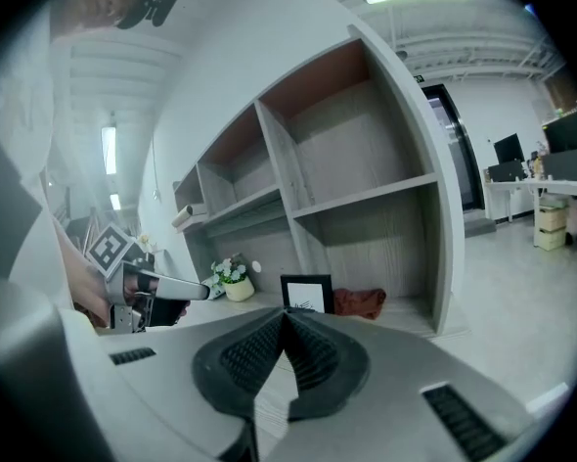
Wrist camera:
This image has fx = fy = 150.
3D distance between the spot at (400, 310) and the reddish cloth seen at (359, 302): 4.0 inches
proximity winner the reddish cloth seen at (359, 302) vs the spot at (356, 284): The reddish cloth seen at (359, 302)
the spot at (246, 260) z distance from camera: 24.2 inches
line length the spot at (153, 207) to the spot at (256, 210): 77.2 inches
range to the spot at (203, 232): 28.5 inches
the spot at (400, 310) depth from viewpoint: 10.8 inches
